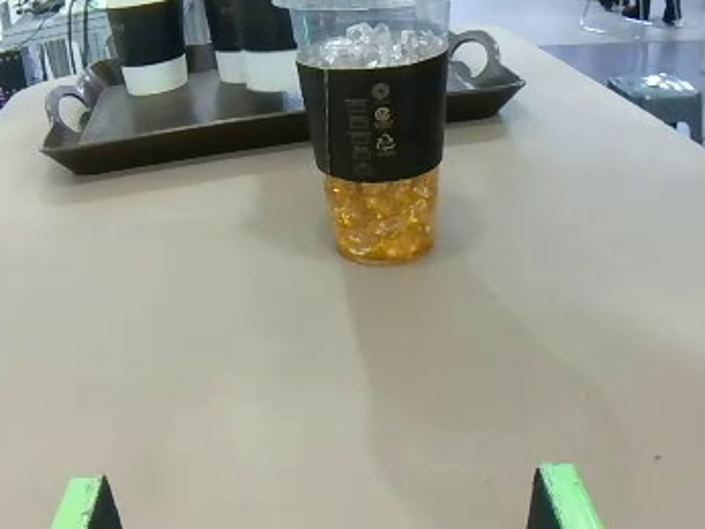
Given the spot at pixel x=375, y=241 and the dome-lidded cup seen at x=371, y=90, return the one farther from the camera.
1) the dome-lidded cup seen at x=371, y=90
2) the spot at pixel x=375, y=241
2
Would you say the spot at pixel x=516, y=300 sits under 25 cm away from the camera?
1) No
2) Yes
1
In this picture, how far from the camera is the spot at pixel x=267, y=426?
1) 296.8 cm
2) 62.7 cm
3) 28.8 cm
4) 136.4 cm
3
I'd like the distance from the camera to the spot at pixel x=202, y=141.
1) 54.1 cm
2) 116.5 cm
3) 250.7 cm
1
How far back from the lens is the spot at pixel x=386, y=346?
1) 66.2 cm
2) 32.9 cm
2
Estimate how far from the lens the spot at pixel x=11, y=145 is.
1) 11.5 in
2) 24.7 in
2
